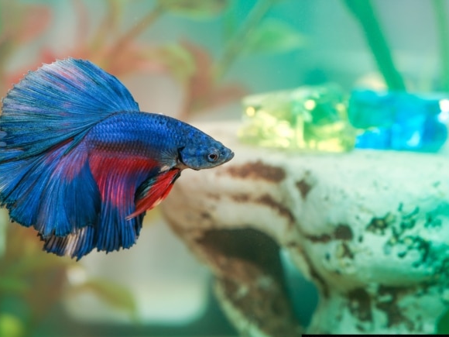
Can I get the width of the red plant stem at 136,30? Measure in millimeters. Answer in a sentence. It measures about 4 millimetres.
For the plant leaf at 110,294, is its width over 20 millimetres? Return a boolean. false
